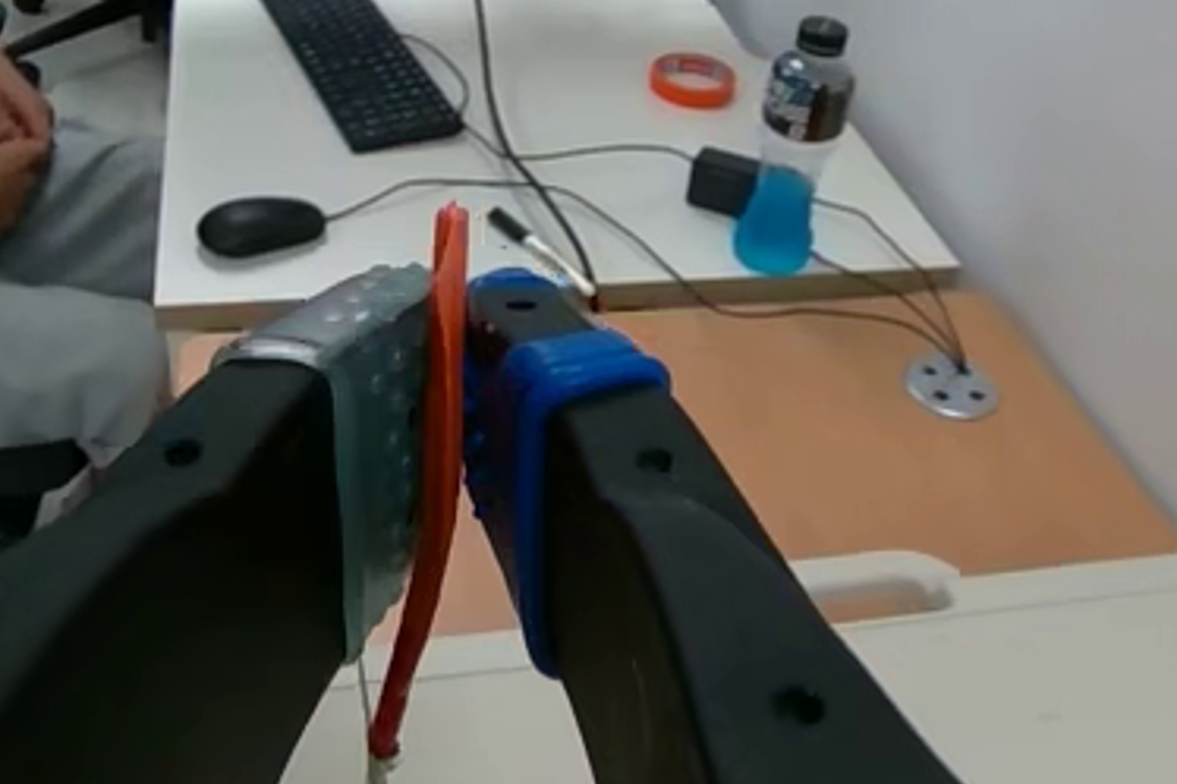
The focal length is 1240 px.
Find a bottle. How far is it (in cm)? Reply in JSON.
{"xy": [813, 89], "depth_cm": 96.3}
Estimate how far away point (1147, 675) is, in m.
0.507
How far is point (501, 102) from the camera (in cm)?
125.5
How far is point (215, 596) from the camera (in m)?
0.086
